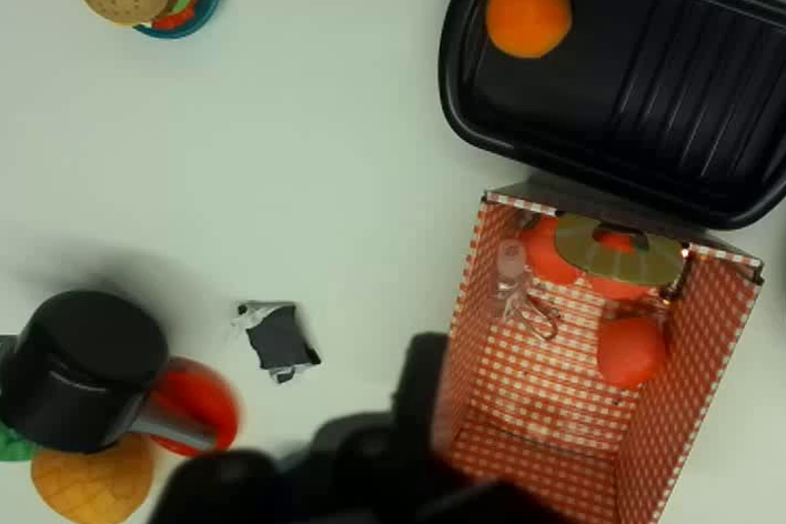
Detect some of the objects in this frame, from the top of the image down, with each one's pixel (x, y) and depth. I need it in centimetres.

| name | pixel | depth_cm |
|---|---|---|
| red toy fruit | [618, 242] | 49.3 |
| orange ball | [543, 259] | 56.5 |
| orange ball | [631, 351] | 58.6 |
| red toy fruit | [189, 389] | 72.0 |

